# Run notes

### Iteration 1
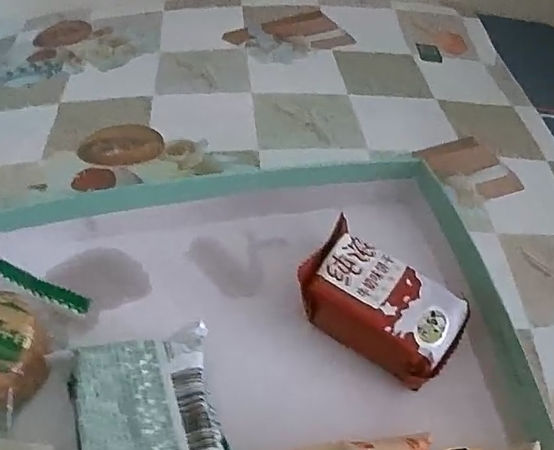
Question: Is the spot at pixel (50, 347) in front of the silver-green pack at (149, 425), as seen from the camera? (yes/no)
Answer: No.


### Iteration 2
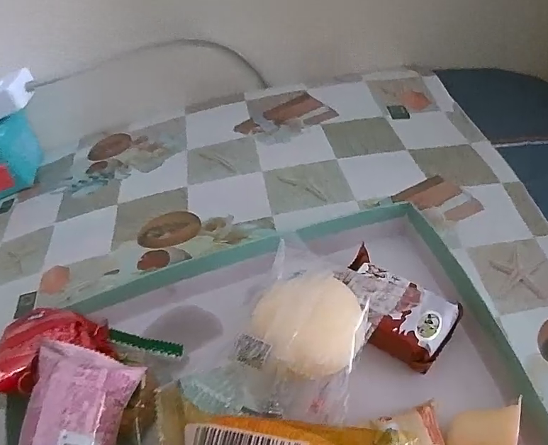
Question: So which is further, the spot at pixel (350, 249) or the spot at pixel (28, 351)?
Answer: The spot at pixel (350, 249).

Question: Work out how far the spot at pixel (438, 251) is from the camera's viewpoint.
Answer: 10.7 inches.

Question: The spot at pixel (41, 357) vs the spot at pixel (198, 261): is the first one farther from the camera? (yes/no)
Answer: No.


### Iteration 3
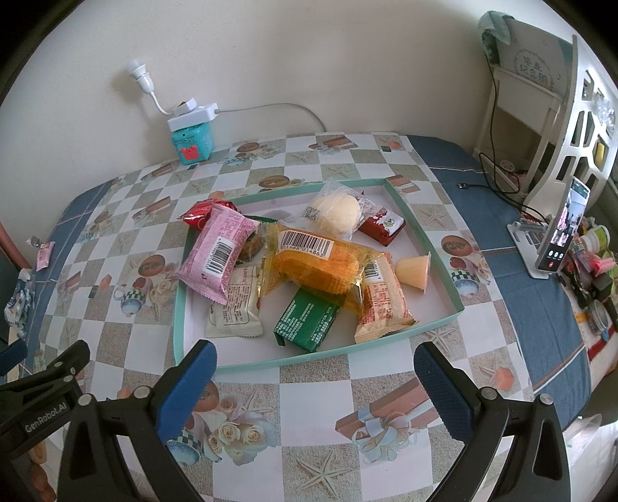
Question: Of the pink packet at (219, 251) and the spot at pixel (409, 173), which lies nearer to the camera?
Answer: The pink packet at (219, 251).

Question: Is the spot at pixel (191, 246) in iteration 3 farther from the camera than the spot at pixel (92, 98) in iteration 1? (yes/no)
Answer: No.

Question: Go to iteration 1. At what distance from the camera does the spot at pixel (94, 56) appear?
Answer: 14.6 inches.

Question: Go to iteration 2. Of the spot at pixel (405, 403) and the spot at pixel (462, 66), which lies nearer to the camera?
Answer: The spot at pixel (405, 403).

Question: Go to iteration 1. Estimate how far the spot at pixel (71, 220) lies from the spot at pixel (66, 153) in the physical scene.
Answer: 3.0 inches.

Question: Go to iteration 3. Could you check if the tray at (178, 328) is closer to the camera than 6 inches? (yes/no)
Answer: No.

